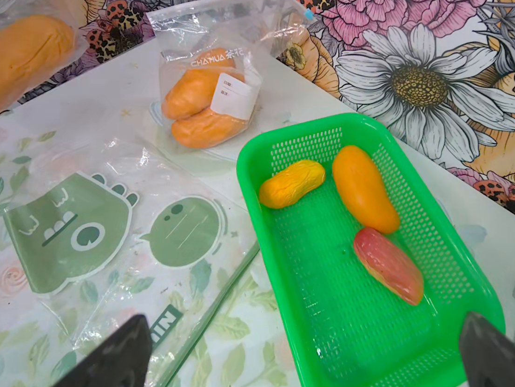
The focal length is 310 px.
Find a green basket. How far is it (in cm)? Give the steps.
Position in the image: (376, 349)
Edge pixels: (274, 293), (458, 236)
Apparent span = sqrt((458 - 274)**2 + (293 - 236)**2) = 193 px
Physical span ~ 26.0 cm
Distance = focal length * physical span / apparent span = 310 * 26.0 / 193 = 41.8 cm
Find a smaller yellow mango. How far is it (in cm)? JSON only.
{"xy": [283, 190], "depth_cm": 50.2}
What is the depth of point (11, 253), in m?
0.443
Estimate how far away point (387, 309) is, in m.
0.456
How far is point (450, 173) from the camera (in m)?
0.620
